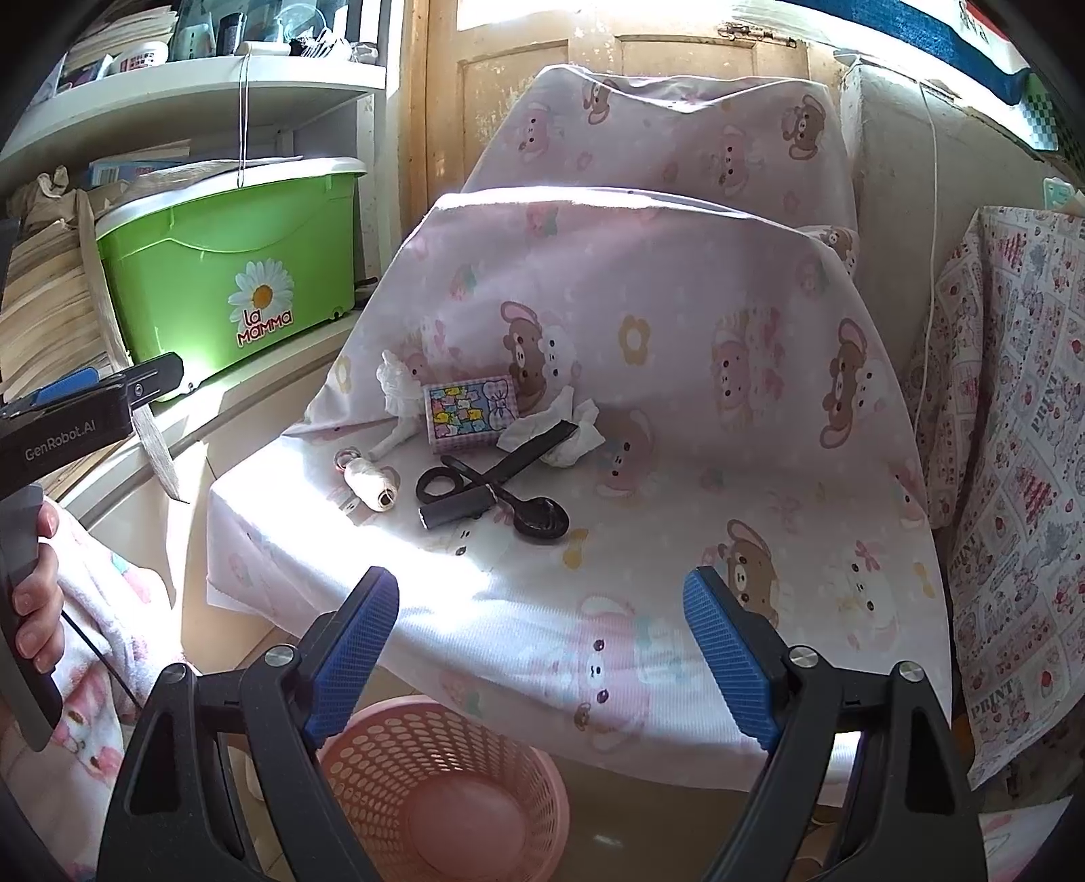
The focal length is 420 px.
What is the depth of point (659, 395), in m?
0.306
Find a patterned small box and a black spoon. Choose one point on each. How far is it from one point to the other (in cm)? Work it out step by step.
Patterned small box: at (472, 412), depth ≈ 33.2 cm
Black spoon: at (536, 519), depth ≈ 26.2 cm
Gap across the image ≈ 9.2 cm
Depth gap = 33.2 − 26.2 = 7.0 cm
Straight-line distance = √(gap across the image² + depth gap²) = √(9.2² + 7.0²) = 11.6 cm
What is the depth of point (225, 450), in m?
0.442
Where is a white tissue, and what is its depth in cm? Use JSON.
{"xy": [585, 439], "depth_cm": 30.9}
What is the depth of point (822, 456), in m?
0.282
